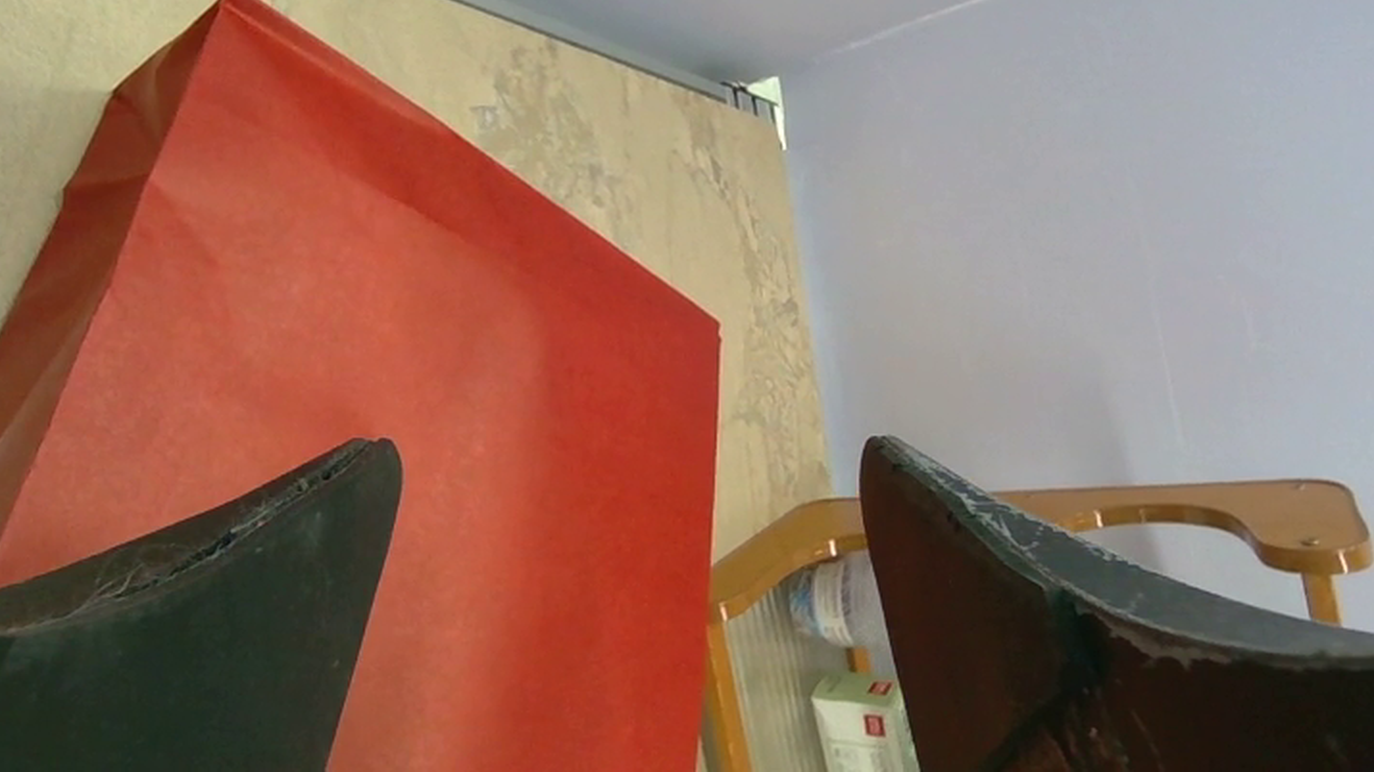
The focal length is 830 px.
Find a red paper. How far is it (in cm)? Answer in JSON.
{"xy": [306, 287], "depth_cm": 21.3}
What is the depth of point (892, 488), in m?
0.130
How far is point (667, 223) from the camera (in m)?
0.514
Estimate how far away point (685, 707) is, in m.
0.302
